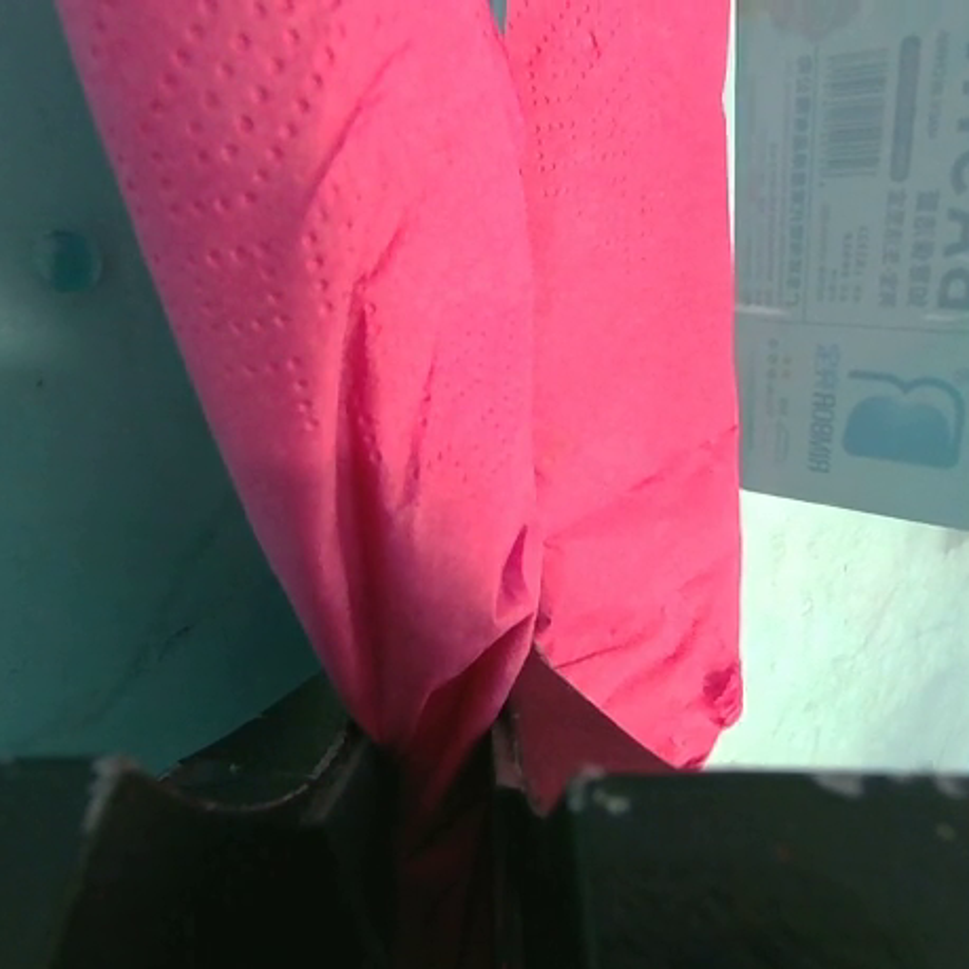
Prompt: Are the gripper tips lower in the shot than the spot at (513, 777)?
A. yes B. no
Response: B. no

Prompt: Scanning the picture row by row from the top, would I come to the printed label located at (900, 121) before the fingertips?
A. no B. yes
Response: B. yes

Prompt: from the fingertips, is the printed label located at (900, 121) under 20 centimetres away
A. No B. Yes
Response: B. Yes

